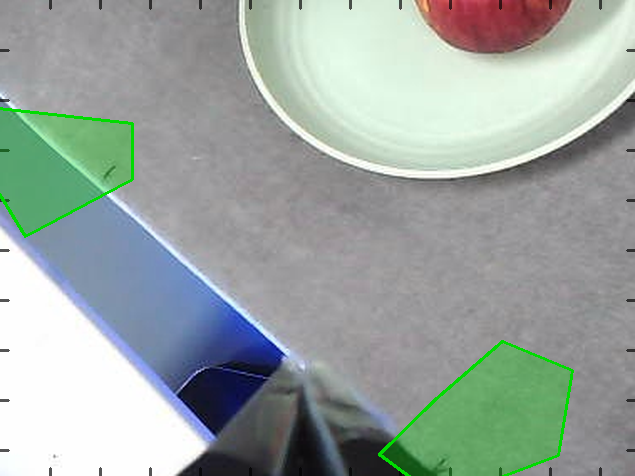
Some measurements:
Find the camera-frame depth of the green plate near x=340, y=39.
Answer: 37.1 centimetres.
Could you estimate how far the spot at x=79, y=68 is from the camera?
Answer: 41.2 centimetres.
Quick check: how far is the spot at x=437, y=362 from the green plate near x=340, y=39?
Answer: 16.4 centimetres.
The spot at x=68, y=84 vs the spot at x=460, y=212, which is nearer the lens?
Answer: The spot at x=460, y=212.
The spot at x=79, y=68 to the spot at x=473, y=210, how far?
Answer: 22.9 centimetres.
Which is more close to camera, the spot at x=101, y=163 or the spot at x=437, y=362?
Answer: The spot at x=437, y=362.
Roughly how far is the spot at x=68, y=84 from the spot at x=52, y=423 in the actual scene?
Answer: 17.9 centimetres.
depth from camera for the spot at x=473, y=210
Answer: 33.2 centimetres.
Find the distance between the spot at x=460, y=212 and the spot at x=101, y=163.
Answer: 18.5 centimetres.
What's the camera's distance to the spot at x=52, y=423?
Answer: 36.8 centimetres.
